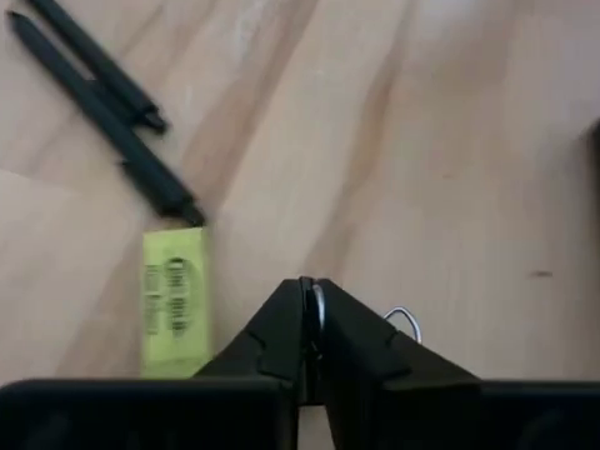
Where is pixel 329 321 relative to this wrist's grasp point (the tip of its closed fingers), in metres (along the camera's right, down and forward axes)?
(0.005, 0.000, -0.028)

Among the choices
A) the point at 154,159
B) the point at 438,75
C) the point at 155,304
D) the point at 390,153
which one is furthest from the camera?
the point at 438,75

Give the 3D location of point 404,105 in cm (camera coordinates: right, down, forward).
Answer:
(4.4, -5.1, 17.7)

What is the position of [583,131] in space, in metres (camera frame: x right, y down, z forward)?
(0.118, -0.039, 0.179)

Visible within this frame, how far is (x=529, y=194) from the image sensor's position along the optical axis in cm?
16.1

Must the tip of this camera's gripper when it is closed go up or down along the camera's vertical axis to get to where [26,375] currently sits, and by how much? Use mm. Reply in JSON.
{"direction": "down", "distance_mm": 26}

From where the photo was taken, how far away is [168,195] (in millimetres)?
138

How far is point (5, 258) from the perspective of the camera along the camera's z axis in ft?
0.418

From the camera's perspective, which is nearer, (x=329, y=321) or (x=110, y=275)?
(x=329, y=321)

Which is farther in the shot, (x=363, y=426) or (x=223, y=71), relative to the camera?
(x=223, y=71)

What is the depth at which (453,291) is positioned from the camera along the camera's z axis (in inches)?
5.46

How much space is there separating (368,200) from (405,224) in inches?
0.62

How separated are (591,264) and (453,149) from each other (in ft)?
0.205

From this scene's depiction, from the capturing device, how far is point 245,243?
0.457ft

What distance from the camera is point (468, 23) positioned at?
0.681 feet

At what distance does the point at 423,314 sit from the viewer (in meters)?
0.134

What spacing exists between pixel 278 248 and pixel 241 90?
0.076 meters

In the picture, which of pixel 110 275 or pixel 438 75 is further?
pixel 438 75

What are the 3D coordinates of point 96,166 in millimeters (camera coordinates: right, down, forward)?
(-78, -22, 148)

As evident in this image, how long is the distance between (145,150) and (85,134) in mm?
32

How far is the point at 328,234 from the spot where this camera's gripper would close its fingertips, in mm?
39

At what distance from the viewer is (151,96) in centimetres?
16.7

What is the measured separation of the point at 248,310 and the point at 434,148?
0.099m

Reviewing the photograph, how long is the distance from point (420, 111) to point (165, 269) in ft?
0.403

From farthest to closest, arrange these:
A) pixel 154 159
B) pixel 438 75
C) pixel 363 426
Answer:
1. pixel 438 75
2. pixel 154 159
3. pixel 363 426

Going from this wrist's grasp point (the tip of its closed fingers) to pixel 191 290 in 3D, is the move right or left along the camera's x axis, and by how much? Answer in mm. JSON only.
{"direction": "left", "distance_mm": 35}

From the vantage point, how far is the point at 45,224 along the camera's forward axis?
0.442 ft
